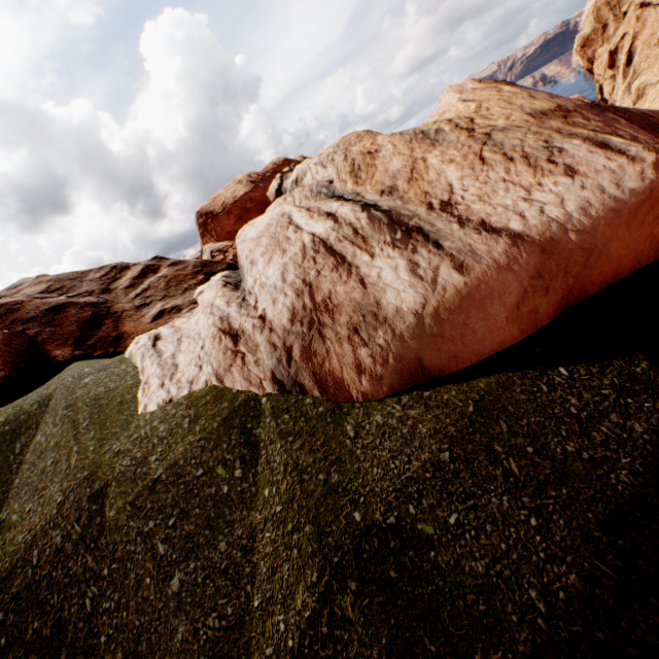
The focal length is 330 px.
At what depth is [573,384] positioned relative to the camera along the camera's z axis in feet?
9.95

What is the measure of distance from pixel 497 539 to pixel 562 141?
433cm

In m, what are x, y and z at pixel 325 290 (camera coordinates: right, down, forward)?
(-0.04, -0.45, 3.85)

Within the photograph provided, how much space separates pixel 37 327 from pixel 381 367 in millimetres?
6627

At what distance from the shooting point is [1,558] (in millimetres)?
3457

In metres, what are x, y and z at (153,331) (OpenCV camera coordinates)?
(-2.93, 0.03, 5.50)

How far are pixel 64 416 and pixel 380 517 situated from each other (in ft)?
13.9

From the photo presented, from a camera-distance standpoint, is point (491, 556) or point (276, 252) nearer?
point (491, 556)

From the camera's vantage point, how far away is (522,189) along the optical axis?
376 cm

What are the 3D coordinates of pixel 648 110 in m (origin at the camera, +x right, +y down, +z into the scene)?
(6.01, -4.13, 6.21)

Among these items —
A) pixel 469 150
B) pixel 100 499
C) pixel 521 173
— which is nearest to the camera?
pixel 100 499

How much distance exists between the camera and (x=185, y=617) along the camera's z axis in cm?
267

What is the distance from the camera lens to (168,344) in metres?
4.94

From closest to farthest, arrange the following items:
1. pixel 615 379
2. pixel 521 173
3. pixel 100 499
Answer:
pixel 615 379, pixel 100 499, pixel 521 173

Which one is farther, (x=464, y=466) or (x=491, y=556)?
(x=464, y=466)

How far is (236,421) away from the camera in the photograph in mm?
3582

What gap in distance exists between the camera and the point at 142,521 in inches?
123

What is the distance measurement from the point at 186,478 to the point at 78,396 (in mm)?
2442

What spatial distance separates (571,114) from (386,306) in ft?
12.5

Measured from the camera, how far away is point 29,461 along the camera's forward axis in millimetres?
4141

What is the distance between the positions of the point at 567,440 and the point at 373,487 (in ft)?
5.54

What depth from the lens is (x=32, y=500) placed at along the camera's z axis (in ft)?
12.2

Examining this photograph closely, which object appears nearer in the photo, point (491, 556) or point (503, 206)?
point (491, 556)
